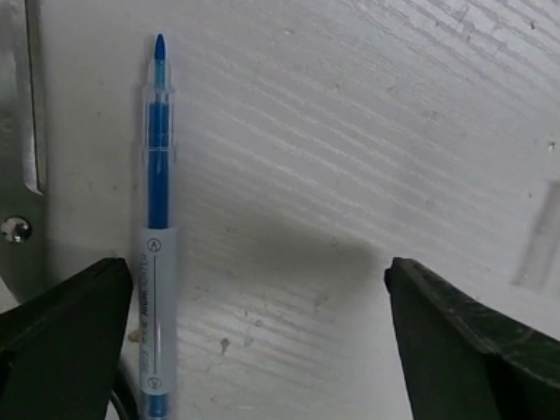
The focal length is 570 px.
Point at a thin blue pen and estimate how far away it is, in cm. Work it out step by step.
Position in the image: (157, 237)
Edge pixels: (138, 287), (176, 287)
Size in the image = 176 − 138 = 38 px
Physical size ≈ 1.0 cm
Depth = focal length × physical size ÷ size in the image = 570 × 1.0 ÷ 38 = 15.0 cm
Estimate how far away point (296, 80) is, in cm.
14.2
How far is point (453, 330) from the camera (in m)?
0.096
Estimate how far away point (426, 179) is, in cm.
15.4
